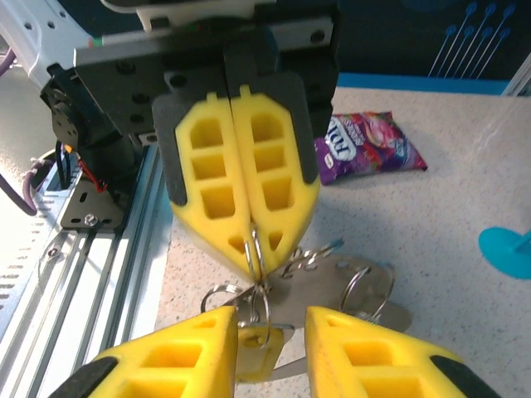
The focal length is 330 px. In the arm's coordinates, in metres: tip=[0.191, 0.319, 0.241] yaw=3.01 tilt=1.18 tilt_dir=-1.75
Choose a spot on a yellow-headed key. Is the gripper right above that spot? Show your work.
Yellow-headed key: at (253, 342)
Going straight down, the gripper lands at: (264, 347)
Error right in the image ≈ -0.004 m
Error up in the image ≈ 0.002 m
Image right, in the arm's axes = (cos(yaw), sin(yaw)) = (cos(3.01), sin(3.01)) = (-0.991, 0.131)
Image up, in the arm's axes = (-sin(yaw), cos(yaw)) = (-0.131, -0.991)
Move = error right × image right + error up × image up = -0.004 × (-0.991, 0.131) + 0.002 × (-0.131, -0.991) = (0.004, -0.003) m
New position = tip + move = (0.191, 0.319) + (0.004, -0.003) = (0.195, 0.316) m
Length of the move = √(0.004² + (-0.003)²) = 0.005 m
Lined up (within 0.02 m)? 0.005 < 0.02, so yes
